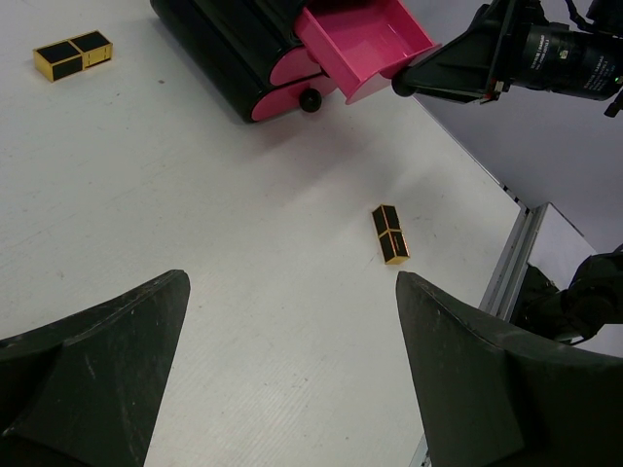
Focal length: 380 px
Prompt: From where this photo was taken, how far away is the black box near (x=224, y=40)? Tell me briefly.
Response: Estimated at 419 mm.

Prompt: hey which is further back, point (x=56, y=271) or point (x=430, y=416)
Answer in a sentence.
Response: My answer is point (x=56, y=271).

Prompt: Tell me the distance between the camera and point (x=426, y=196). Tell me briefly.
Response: Depth: 572 mm.

